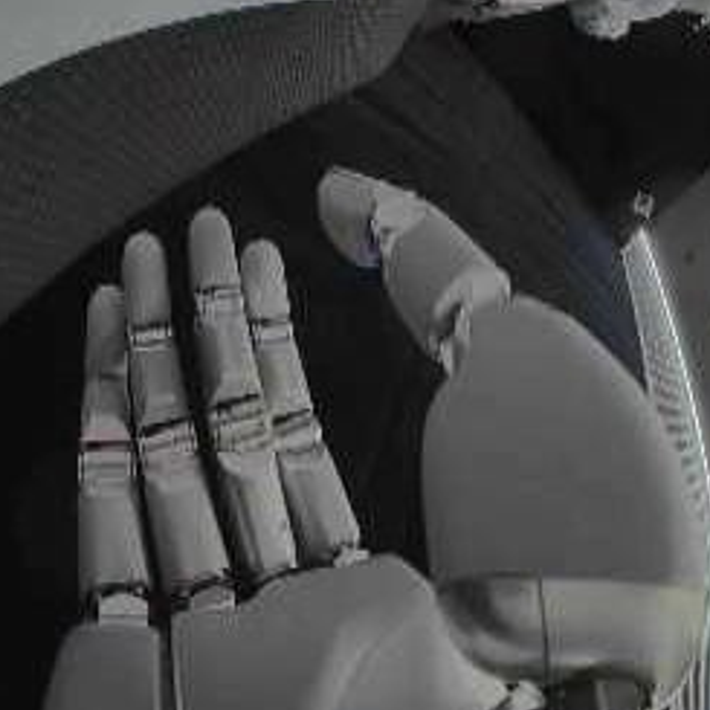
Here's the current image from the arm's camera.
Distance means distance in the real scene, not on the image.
Question: What's the straight distance from point (155, 85) over to point (102, 140)? Reply in plain English.
Answer: Going straight from point (155, 85) to point (102, 140) covers 44 millimetres.

Question: Say which is more distant from the camera: point (155, 85) or point (279, 91). Reply in plain English.
Answer: Looking at point (155, 85) and point (279, 91), the one further back is point (279, 91).

Question: Depth reading at point (102, 140)? Reply in plain English.
Answer: The distance from the camera to point (102, 140) comes out to 195 millimetres.

Question: I'd like the distance from the camera to point (160, 99). Reply in plain English.
Answer: The distance between the lens and point (160, 99) is 221 millimetres.

